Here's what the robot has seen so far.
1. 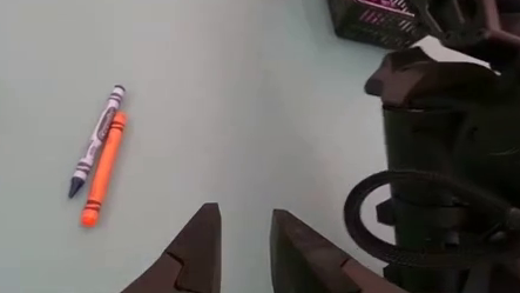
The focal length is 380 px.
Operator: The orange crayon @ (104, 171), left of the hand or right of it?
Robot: left
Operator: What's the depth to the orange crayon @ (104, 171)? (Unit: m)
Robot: 0.243
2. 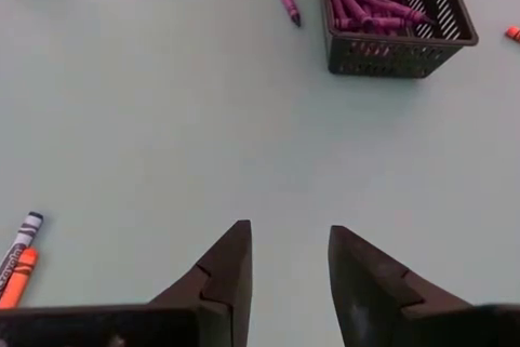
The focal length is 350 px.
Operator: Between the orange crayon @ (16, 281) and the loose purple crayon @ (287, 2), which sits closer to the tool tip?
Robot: orange crayon
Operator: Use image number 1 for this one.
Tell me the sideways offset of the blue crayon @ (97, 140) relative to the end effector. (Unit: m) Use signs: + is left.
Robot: 0.088
